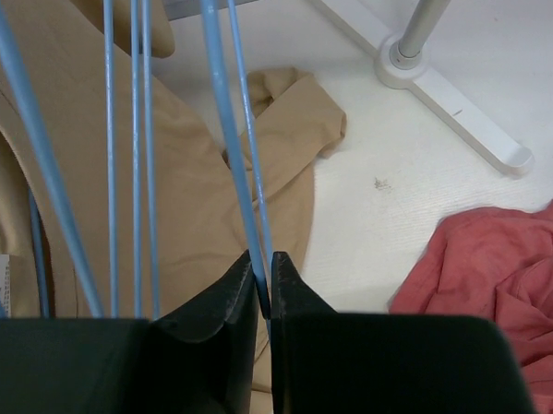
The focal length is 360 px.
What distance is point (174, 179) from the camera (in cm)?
34.3

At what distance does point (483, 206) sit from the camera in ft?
1.360

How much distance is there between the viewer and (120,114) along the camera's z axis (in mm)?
267

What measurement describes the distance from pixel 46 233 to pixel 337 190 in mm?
312

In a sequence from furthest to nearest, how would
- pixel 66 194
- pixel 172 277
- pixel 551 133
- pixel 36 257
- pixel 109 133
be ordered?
pixel 551 133 → pixel 172 277 → pixel 109 133 → pixel 66 194 → pixel 36 257

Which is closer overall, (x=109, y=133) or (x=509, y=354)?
(x=509, y=354)

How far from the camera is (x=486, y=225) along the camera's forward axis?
394mm

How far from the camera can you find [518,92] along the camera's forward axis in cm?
42.3

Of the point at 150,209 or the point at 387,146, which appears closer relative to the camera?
the point at 150,209

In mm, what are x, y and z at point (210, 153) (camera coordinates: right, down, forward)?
(-67, -54, 370)

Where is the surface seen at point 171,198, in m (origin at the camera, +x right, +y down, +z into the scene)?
(-0.098, -0.008, 0.338)

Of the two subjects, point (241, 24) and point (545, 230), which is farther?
point (241, 24)

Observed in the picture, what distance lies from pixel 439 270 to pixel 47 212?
0.383m

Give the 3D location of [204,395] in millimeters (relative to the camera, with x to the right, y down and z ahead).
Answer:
(-12, 32, 60)

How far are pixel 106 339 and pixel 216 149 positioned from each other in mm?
356

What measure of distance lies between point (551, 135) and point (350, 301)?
305mm

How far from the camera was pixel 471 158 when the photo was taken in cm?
42.0

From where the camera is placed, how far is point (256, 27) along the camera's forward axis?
451 millimetres

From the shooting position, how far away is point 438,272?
16.04 inches

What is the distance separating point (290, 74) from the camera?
0.422 metres

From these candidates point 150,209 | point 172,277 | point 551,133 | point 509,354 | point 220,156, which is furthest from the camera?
point 551,133

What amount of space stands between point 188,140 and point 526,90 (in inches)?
15.46
